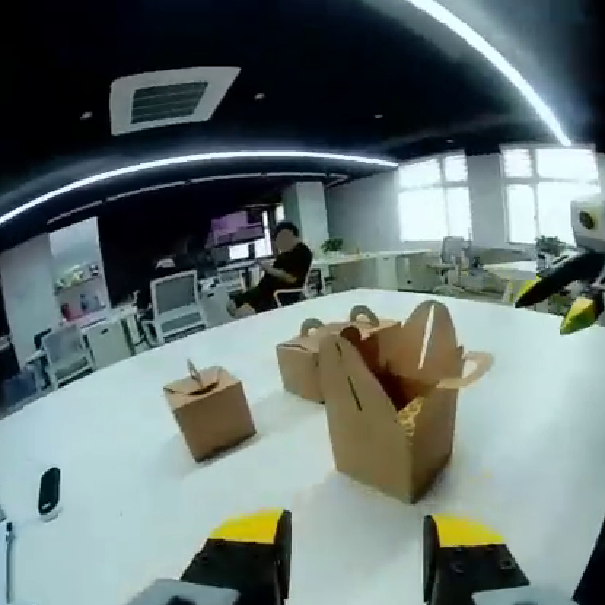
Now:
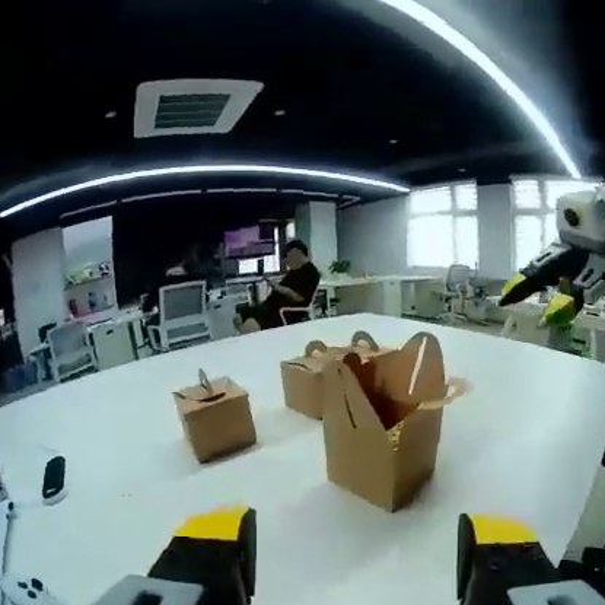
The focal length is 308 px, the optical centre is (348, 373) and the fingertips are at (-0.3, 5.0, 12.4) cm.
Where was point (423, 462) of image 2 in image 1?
[441, 447]
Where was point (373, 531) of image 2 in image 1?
[391, 524]
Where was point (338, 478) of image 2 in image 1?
[348, 468]
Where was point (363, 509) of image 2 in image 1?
[378, 501]
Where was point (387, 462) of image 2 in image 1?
[402, 449]
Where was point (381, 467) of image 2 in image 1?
[395, 454]
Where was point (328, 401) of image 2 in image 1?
[329, 383]
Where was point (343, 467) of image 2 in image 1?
[352, 455]
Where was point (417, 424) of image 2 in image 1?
[435, 407]
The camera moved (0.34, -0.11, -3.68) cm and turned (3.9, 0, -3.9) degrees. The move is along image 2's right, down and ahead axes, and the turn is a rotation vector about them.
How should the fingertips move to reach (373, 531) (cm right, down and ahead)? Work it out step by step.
In image 1: (391, 524)
Lens distortion: large, but it mostly cancels out here
With the camera's turn undone = (391, 524) rotated by (-3.9, 0, 3.9) degrees = (381, 554)
Shift in y = 554 − 531 = 23 px
Pixels from centre = 554 − 373 = 181 px
Depth = (focal length × move down − pixels from centre × move ahead) ÷ shift = (308 × (-0.11) − 181 × (-3.68)) ÷ 23 = (-33.88 − (-666.08)) ÷ 23 = 632.2 ÷ 23 = 27.5 cm
Right of the camera ≈ 2.5 cm
Down from the camera ≈ 15.6 cm
From the fingertips = (right, down, depth) − fingertips = (2.5, 15.6, 27.5) − (-0.3, 5.0, 12.4) = (2.8, 10.6, 15.1) cm
Would the fingertips close on that exact spot? no
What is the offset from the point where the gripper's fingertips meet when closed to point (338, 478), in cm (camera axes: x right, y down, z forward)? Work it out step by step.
In image 1: (348, 468)
Lens distortion: too large to triangulate
Depth ≈ 34.2 cm
Right of the camera ≈ -1.1 cm
Down from the camera ≈ 12.2 cm
From the fingertips = (right, down, depth) − fingertips = (-1.1, 12.2, 34.2) − (-0.3, 5.0, 12.4) = (-0.8, 7.2, 21.8) cm
Would the fingertips close on that exact spot? no
